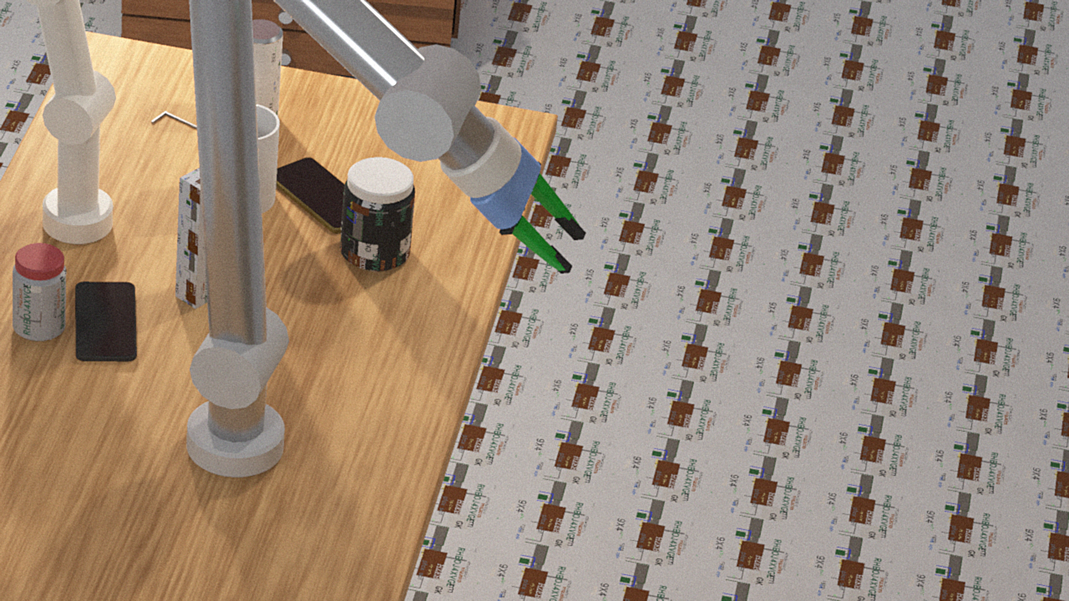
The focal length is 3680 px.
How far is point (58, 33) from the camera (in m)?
4.226
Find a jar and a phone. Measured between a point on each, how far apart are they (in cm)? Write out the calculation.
Jar: pixel (39, 292), depth ≈ 417.7 cm
Phone: pixel (313, 190), depth ≈ 449.7 cm
Offset in the image plane ≈ 31.7 cm
Depth offset = 449.7 - 417.7 = 32.0 cm
Total distance = √(offset in the image plane² + depth offset²) = √(31.7² + 32.0²) = 45.0 cm
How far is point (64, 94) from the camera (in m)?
4.269
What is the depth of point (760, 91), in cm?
645.1
